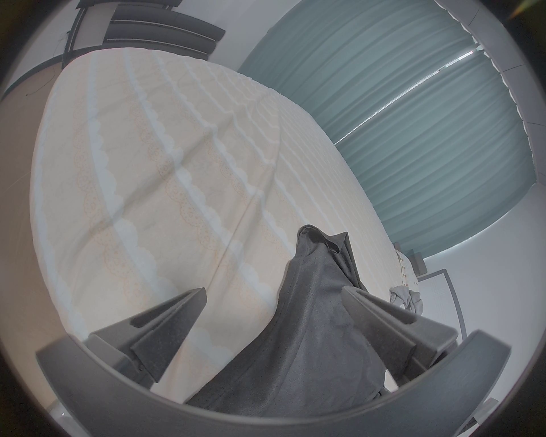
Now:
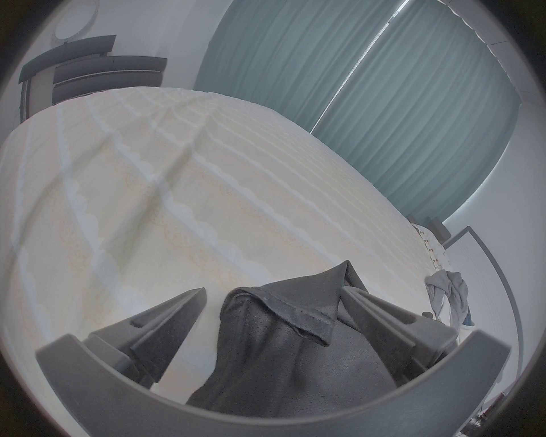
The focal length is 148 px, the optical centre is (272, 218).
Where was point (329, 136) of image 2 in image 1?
[348, 153]
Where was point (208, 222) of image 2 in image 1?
[292, 194]
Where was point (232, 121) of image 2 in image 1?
[289, 128]
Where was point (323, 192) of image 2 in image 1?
[337, 199]
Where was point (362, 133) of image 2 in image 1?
[378, 159]
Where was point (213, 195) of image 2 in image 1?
[292, 182]
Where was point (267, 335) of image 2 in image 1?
[315, 247]
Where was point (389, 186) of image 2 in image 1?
[386, 213]
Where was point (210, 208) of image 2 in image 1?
[292, 188]
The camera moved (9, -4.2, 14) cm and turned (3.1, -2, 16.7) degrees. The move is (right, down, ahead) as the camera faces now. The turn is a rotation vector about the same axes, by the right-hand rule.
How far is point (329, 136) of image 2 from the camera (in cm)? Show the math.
Same point in image 1: (348, 153)
Lens distortion: too large to triangulate
Estimated depth ~ 118.8 cm
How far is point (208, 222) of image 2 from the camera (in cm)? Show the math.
Same point in image 1: (292, 194)
Lens distortion: small
With the camera's turn undone = (292, 194) rotated by (-3.1, 2, -16.7) degrees = (290, 197)
Disparity in x = 290 - 208 = 82 px
Pixels from centre = 290 - 272 = 18 px
Depth = (focal length * move right - pixels from centre * move ahead) / disparity = (148 * 9 - 18 * 14) / 82 = (1332 - 252) / 82 = 1080 / 82 = 13.2 cm
